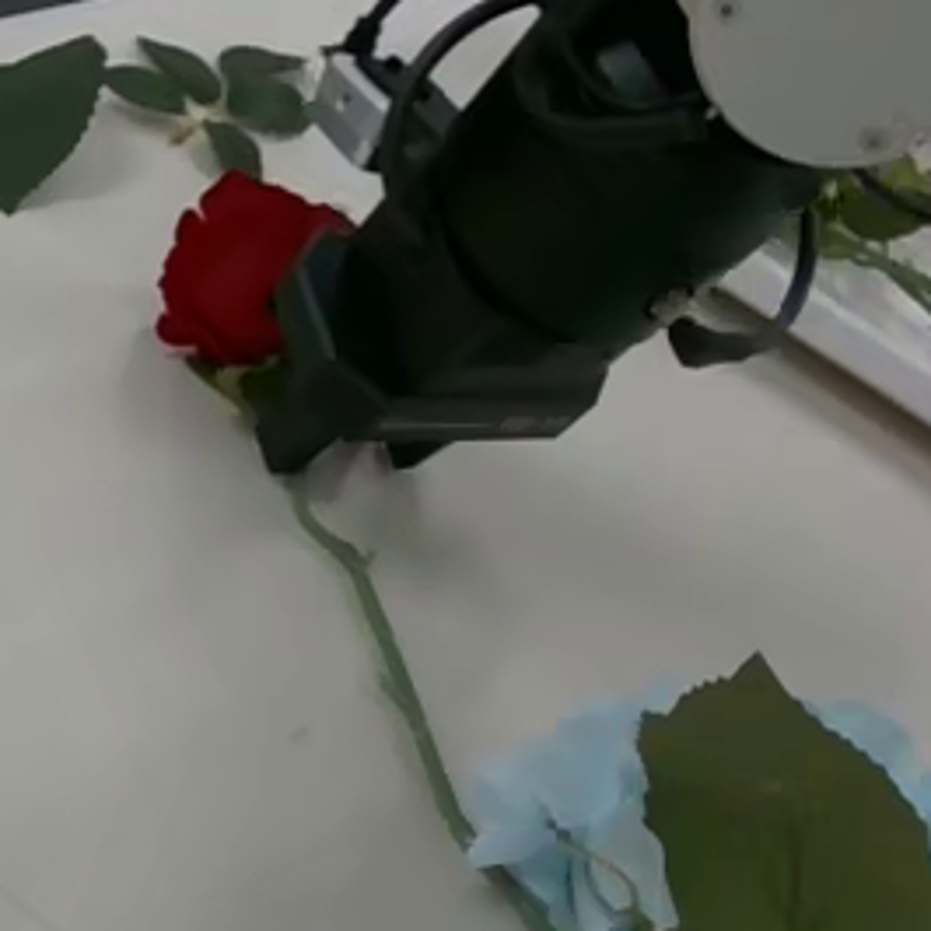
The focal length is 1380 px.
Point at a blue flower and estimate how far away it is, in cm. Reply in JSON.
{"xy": [572, 817], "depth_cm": 35.9}
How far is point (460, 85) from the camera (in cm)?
80.0
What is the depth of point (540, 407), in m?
0.442
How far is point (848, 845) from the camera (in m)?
0.316
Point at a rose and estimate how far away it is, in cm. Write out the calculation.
Pixel: (222, 274)
Opposite edges: (193, 354), (285, 189)
Size in pixels = √((285 - 193)² + (354 - 189)²) = 189 px
Real size ≈ 6.9 cm
Distance from the camera = focal length · real size / size in pixels = 1380 · 6.9 / 189 = 50.4 cm
